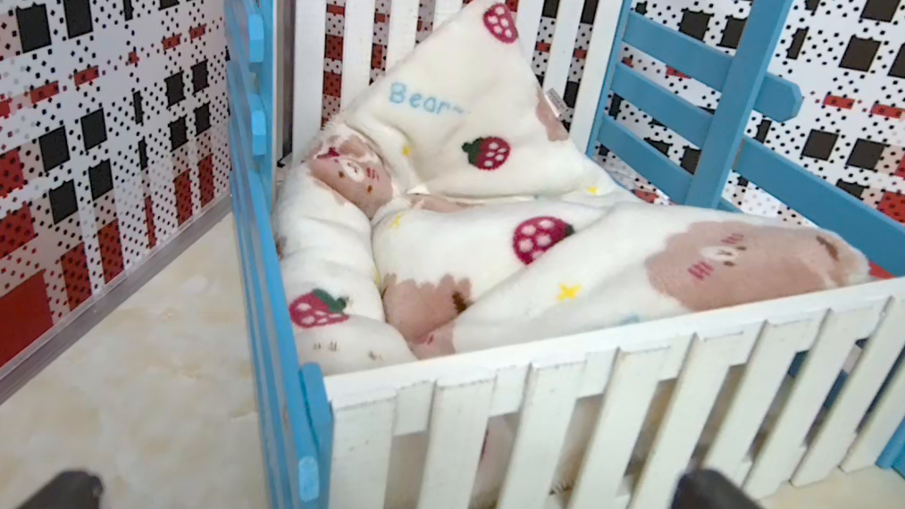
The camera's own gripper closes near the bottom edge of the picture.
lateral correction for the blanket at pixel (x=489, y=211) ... right
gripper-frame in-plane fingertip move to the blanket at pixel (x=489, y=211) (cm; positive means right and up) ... (6, -8)
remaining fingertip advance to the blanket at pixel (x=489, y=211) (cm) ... 22
